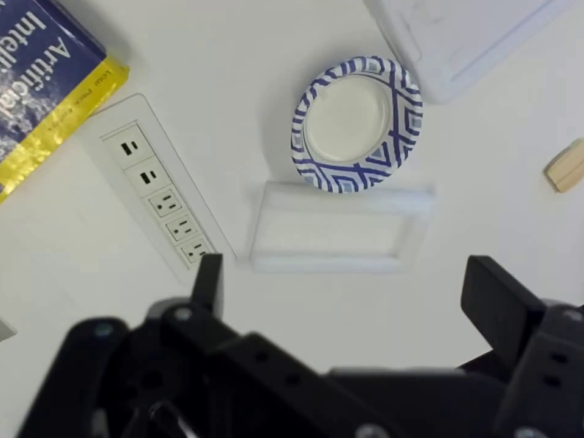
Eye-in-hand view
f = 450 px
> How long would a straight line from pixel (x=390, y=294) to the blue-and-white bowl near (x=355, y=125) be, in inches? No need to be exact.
11 in
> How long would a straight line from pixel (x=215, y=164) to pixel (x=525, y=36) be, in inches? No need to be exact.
15 in
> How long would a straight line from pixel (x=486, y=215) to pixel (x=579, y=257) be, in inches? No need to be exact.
9 in
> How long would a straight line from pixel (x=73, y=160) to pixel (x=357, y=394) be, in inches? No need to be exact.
17 in
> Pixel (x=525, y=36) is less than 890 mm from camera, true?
yes
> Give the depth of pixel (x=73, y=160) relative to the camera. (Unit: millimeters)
437 mm
